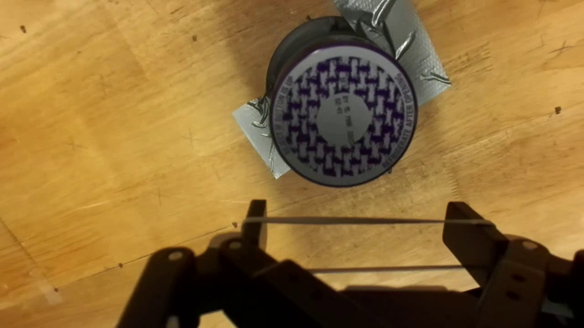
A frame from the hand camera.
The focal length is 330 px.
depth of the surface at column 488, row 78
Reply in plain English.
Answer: The camera sees the surface at column 488, row 78 at a depth of 263 mm.
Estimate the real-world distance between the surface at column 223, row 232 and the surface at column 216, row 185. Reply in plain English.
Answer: The surface at column 223, row 232 and the surface at column 216, row 185 sit about 50 mm from each other.
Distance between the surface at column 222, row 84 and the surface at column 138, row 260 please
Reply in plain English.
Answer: The direct distance between the surface at column 222, row 84 and the surface at column 138, row 260 works out to 207 mm.
